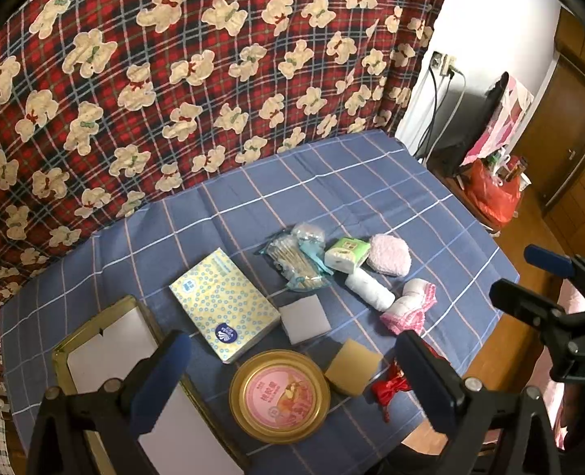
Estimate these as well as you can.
How much distance separates the camera from point [413, 298]? I need it in cm.
=> Around 33.4 cm
If you measured from the camera, would point [154, 139] or point [432, 371] be closer?
=> Point [432, 371]
Camera distance of point [149, 286]? I need it in cm.
=> Around 35.3 cm
What's the depth of point [351, 332] in this frame? I need it in cm.
=> Around 34.0 cm
Depth estimate for point [215, 272], please. I need it in cm.
=> Around 31.8 cm
